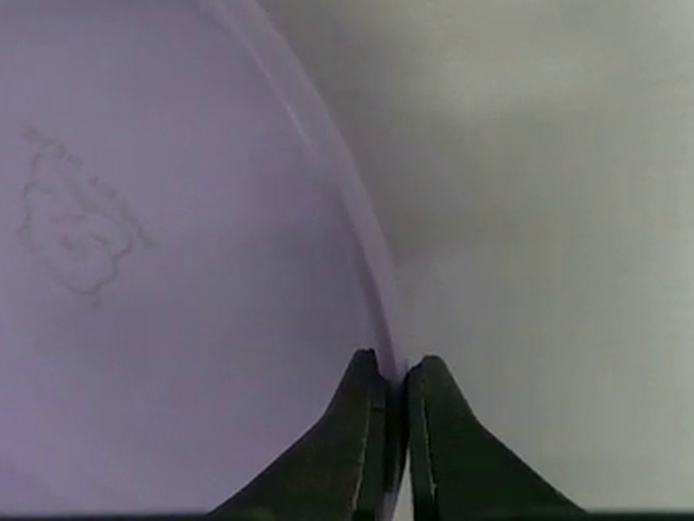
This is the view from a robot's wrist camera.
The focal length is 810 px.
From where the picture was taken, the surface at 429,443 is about 9.9 centimetres away.
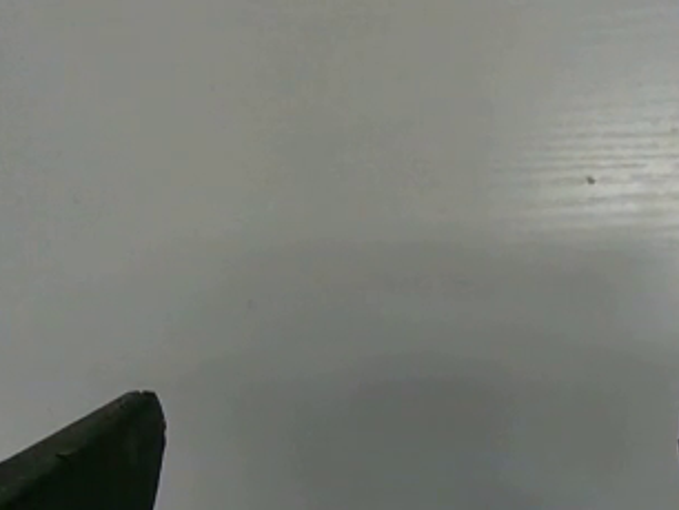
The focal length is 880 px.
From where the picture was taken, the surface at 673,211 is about 25.3 centimetres away.
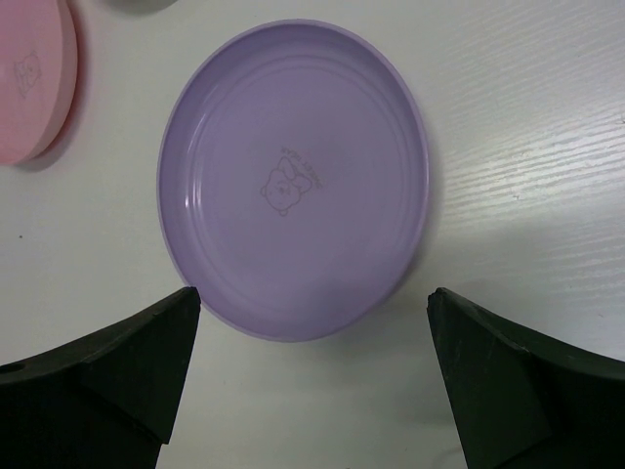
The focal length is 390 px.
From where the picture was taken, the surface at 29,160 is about 39.9 centimetres away.
